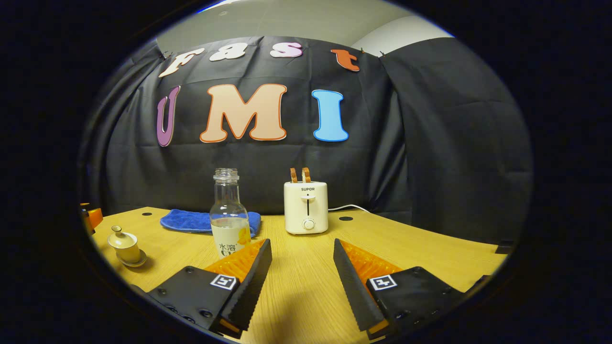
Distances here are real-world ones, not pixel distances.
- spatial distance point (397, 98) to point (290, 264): 87.9 centimeters
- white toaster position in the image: (307, 206)
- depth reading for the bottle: 16.8 centimeters
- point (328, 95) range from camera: 58.0 centimeters
